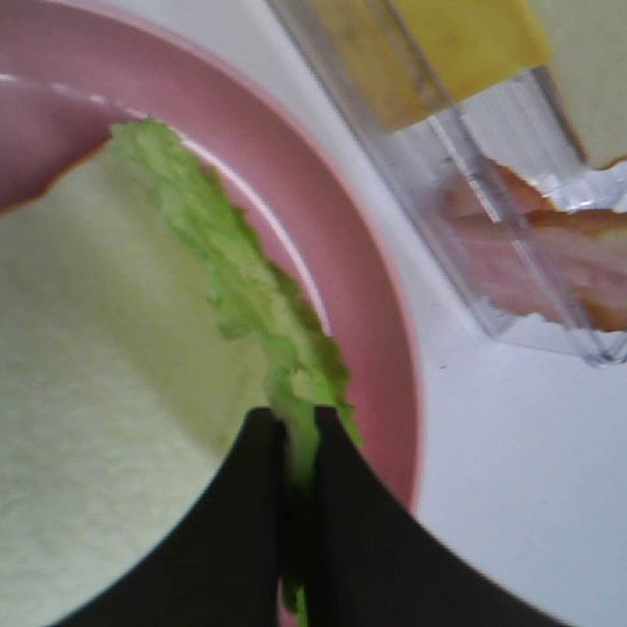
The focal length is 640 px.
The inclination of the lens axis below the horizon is 60°.
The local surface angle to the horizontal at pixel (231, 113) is 52°.
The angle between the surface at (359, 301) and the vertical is 31°.
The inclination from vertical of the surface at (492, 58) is 1°.
